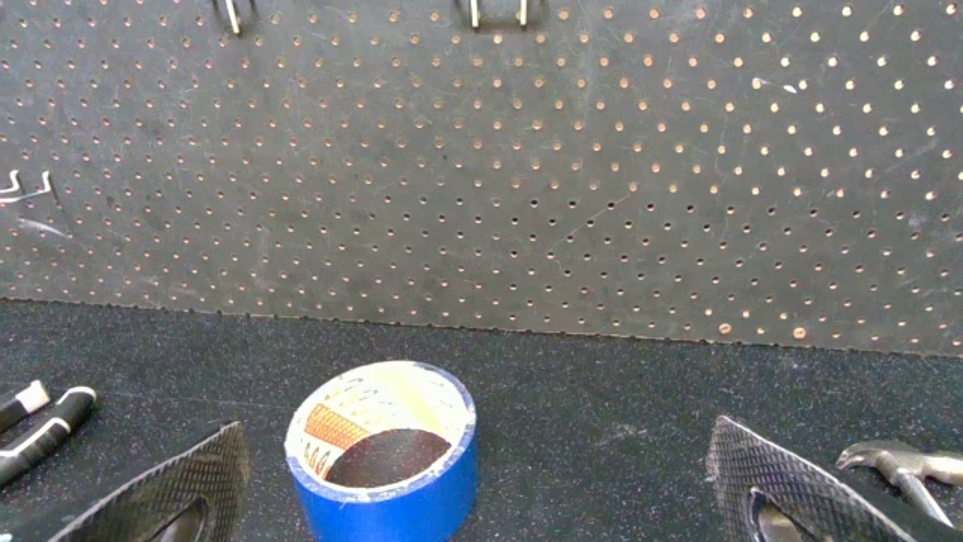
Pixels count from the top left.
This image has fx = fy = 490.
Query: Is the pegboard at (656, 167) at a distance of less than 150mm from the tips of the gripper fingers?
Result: no
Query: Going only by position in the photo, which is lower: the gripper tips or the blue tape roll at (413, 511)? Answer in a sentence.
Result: In the photo, the blue tape roll at (413, 511) appears lower than the gripper tips.
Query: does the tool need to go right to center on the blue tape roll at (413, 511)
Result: no
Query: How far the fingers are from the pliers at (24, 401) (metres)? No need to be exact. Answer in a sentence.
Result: The pliers at (24, 401) is located 0.36m from the end effector's fingertips.
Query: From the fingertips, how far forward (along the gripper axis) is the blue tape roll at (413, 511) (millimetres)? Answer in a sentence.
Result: The blue tape roll at (413, 511) lies ahead of the gripper tips, along the gripper axis, by 65mm.
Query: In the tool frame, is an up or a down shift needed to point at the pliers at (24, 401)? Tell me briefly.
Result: Go down.
